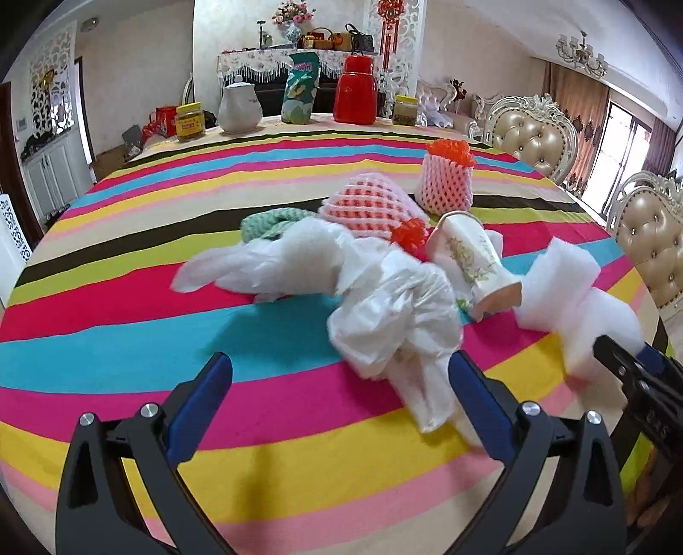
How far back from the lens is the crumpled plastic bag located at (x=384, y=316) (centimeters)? 12.4 cm
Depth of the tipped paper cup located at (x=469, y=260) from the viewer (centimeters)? 18.8 cm
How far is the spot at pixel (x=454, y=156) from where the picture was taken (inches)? 10.5 in
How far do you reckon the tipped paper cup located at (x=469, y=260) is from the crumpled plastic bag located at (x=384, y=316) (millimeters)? 107 mm
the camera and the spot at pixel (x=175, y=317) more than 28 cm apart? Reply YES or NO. NO
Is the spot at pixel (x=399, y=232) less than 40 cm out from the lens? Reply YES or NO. YES
